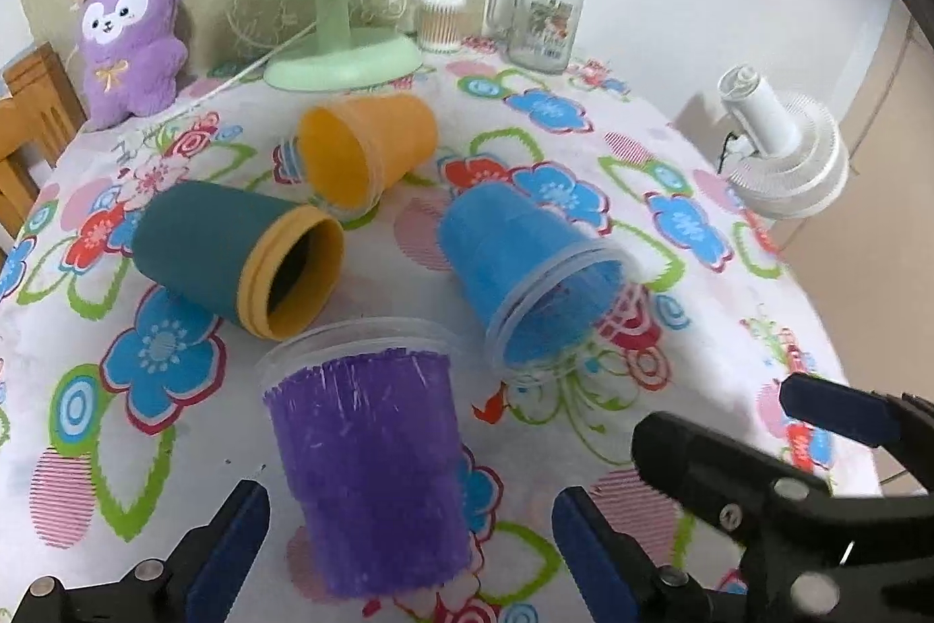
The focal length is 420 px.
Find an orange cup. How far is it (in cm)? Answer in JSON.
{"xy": [367, 143], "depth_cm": 19.2}
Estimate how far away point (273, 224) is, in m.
0.162
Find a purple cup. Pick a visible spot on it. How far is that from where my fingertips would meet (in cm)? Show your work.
Where the fingertips would meet: at (406, 481), depth ≈ 13.1 cm
Purple cup: at (370, 470), depth ≈ 11.6 cm
Forward = object depth - fingertip depth = 11.6 - 13.1 = -1.5 cm
Right of the fingertips ≈ -1.0 cm
Down from the fingertips ≈ -0.7 cm
Total distance = sqrt(forward^2 + right^2 + down^2) = sqrt((-1.5)^2 + (-1.0)^2 + (-0.7)^2) = 1.9 cm
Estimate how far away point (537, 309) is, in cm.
20.3
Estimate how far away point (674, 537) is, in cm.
16.0
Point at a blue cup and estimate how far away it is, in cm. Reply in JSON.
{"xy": [529, 282], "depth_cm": 14.2}
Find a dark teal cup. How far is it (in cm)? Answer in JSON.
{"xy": [239, 255], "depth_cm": 16.0}
